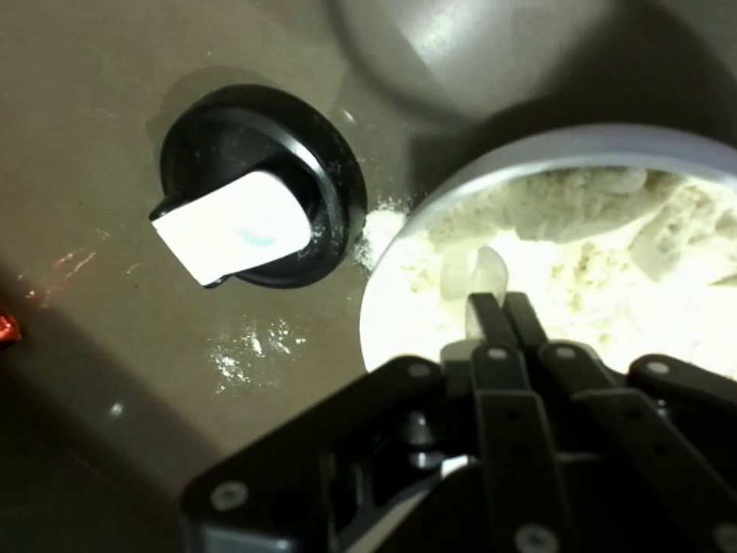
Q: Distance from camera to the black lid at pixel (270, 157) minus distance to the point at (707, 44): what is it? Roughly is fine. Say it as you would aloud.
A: Fifty-two millimetres.
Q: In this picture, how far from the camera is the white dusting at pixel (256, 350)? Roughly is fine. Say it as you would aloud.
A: Three hundred forty-seven millimetres.
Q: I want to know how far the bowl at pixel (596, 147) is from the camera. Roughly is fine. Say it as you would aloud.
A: One hundred forty-five millimetres.
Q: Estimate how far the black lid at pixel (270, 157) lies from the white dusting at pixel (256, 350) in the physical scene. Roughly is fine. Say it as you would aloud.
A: One hundred fifty-five millimetres.
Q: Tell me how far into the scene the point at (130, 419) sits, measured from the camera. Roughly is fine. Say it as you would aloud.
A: Four hundred fifty millimetres.
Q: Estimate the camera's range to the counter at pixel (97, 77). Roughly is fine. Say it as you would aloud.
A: Two hundred sixty-nine millimetres.
